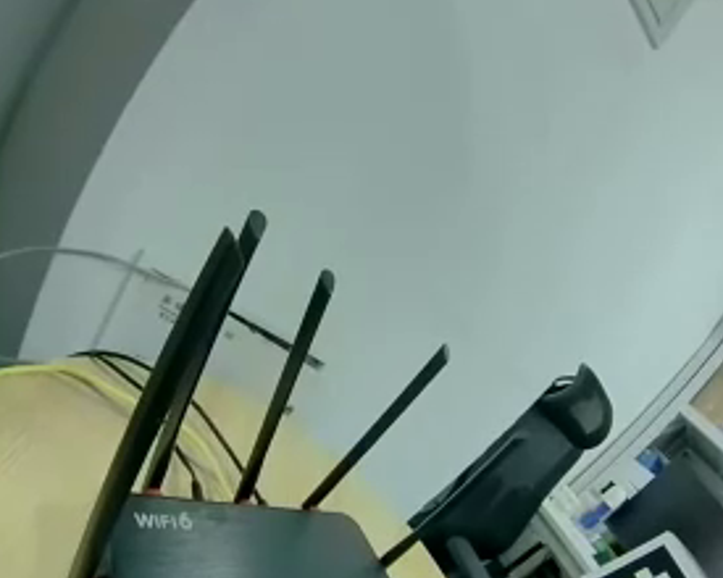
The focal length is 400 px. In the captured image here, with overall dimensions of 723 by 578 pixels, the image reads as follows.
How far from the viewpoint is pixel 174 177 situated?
45.7 cm

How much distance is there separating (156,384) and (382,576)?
0.947ft

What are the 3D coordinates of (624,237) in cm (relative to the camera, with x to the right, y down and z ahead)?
(56.1, -13.9, 84.2)

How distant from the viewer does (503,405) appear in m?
0.872

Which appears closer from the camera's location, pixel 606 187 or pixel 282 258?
pixel 282 258

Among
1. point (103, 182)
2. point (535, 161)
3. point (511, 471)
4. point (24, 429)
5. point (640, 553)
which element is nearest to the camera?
point (640, 553)

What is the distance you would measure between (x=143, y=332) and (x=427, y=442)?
0.608 metres

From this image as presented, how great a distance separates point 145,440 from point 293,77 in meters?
0.461

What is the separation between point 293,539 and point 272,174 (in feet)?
1.372

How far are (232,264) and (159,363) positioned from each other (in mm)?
47

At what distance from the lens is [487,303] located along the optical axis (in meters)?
0.732

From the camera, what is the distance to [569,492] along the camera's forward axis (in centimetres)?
148.9

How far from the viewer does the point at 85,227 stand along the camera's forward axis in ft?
1.407

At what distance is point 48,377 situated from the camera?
29.2 cm

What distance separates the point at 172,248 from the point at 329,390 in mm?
336

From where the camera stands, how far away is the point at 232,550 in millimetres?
212

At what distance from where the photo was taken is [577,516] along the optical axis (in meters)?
1.428

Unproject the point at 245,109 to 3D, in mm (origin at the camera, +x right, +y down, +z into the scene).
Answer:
(-126, -216, 468)

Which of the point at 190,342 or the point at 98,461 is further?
the point at 98,461

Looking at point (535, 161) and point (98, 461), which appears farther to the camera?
point (535, 161)

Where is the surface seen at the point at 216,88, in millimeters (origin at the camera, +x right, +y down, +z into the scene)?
(-153, -237, 447)

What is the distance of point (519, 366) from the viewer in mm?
841

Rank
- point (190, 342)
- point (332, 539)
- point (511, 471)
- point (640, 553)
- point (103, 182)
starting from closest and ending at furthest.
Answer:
1. point (190, 342)
2. point (640, 553)
3. point (332, 539)
4. point (103, 182)
5. point (511, 471)
